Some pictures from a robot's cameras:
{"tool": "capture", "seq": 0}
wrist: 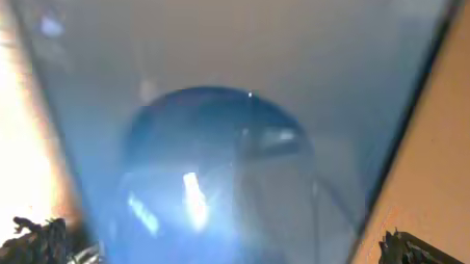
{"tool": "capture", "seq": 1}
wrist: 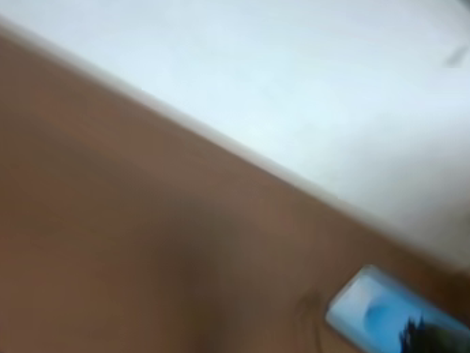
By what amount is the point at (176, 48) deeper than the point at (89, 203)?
12.0 cm

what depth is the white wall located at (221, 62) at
64.2 cm

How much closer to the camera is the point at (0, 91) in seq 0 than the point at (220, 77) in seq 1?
46.3 cm

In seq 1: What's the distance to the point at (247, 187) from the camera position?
73.5 cm

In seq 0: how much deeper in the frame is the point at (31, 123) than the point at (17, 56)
4.8 cm

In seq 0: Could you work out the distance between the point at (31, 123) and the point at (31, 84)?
3.8 cm

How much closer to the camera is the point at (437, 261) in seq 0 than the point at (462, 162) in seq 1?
75.2 cm

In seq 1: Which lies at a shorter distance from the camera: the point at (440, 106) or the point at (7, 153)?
the point at (7, 153)

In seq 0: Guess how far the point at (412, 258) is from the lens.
8.6 cm

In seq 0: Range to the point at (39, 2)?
17.8 cm

